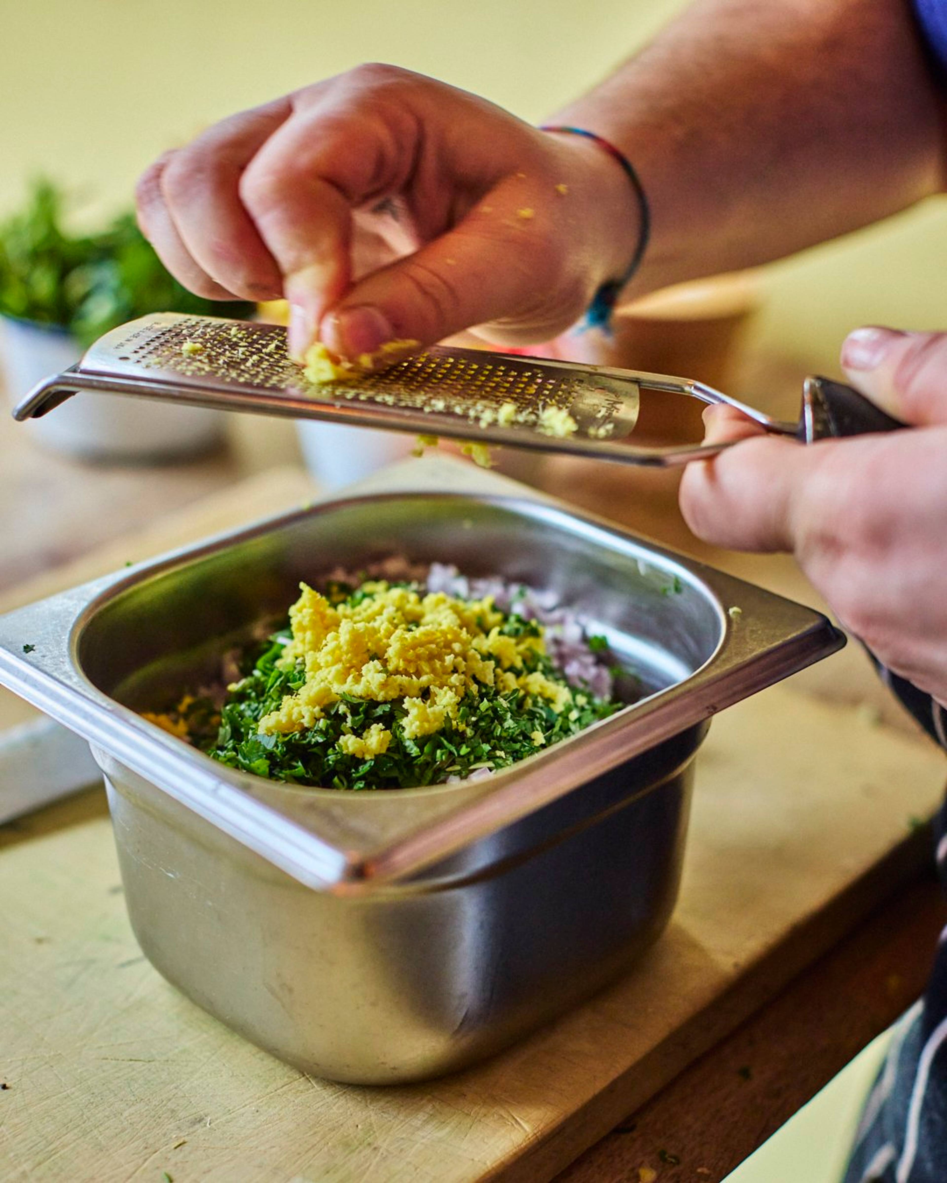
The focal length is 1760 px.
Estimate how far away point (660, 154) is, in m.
0.562
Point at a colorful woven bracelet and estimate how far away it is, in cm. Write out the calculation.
Pixel: (644, 234)
Edge pixels: (606, 140), (609, 329)
Span in pixels = sqrt((609 - 606)^2 + (329 - 140)^2) = 189 px
Real span: about 6.2 cm
Distance = focal length * real span / span in pixels = 1760 * 6.2 / 189 = 57.7 cm
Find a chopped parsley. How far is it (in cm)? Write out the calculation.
Pixel: (405, 756)
Edge pixels: (174, 717), (622, 703)
Span in pixels = sqrt((622 - 174)^2 + (717 - 703)^2) = 448 px
Real span: about 11.9 cm
Distance = focal length * real span / span in pixels = 1760 * 11.9 / 448 = 46.8 cm
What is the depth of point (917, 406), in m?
0.413
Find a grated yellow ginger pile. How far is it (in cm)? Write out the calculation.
Pixel: (401, 660)
Edge pixels: (283, 665), (543, 651)
Span in pixels = sqrt((543 - 283)^2 + (665 - 651)^2) = 260 px
Real span: about 7.1 cm
Distance = focal length * real span / span in pixels = 1760 * 7.1 / 260 = 48.1 cm
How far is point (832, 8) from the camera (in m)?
0.591
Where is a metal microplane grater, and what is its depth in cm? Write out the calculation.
Pixel: (418, 391)
Edge pixels: (42, 383), (894, 426)
Span in pixels = sqrt((894 - 42)^2 + (426 - 383)^2) = 853 px
Real span: about 21.3 cm
Distance = focal length * real span / span in pixels = 1760 * 21.3 / 853 = 43.9 cm
